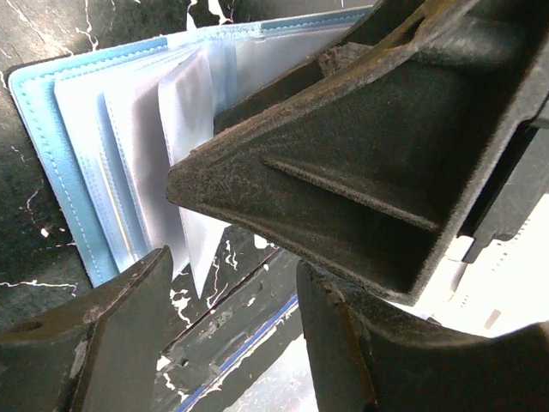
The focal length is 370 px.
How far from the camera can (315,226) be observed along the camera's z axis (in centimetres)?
11.2

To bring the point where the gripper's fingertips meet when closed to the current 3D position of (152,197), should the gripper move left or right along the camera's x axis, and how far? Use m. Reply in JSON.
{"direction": "left", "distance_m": 0.036}

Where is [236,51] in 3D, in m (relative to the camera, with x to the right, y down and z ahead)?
(-0.017, -0.067, 0.160)

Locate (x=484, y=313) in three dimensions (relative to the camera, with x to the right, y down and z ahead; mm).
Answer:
(404, 209, 755)

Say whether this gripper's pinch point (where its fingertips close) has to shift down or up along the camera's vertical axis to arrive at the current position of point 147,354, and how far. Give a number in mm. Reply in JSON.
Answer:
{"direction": "down", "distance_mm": 24}

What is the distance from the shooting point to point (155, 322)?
0.117m

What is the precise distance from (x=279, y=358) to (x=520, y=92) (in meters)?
0.311

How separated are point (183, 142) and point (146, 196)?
29mm

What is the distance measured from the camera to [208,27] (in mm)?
152

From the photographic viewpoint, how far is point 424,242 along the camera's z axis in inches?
4.00

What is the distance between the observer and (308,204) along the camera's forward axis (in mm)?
110

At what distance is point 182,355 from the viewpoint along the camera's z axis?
236 millimetres

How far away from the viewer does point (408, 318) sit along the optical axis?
8.3 centimetres

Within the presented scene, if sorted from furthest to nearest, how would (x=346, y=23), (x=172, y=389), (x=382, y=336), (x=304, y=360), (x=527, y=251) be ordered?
(x=527, y=251), (x=304, y=360), (x=172, y=389), (x=346, y=23), (x=382, y=336)

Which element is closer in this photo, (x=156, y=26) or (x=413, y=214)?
(x=413, y=214)

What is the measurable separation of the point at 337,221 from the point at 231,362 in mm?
212

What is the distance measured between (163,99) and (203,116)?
2.6 centimetres

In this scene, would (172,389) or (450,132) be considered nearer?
(450,132)

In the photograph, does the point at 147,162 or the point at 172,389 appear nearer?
the point at 147,162

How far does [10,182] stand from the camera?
12.0 centimetres

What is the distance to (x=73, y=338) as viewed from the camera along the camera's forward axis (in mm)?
59

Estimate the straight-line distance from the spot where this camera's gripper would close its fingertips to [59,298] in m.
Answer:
0.079

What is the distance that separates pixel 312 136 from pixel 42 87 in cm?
9.1

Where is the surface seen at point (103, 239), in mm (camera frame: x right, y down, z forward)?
(-75, 15, 155)

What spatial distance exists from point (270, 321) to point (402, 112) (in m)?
0.239

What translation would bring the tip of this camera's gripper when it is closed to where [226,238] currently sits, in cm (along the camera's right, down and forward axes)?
(-1.1, 0.0, 6.7)

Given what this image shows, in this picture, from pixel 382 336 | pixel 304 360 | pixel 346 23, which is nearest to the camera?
pixel 382 336
